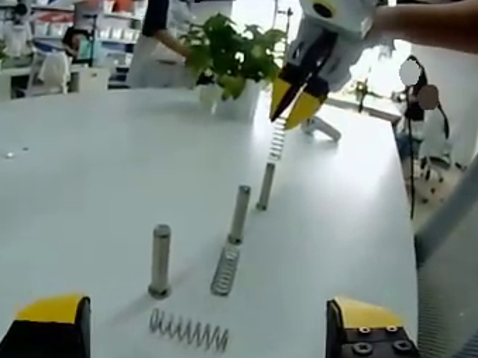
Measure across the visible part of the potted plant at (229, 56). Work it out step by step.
Physical size ≈ 26.3 cm
Edges: (215, 109), (237, 28)
Apparent size = √((237 − 215)² + (109 − 28)²) = 84 px
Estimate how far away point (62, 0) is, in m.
4.12
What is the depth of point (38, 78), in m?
2.35
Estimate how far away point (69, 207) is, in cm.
30.1
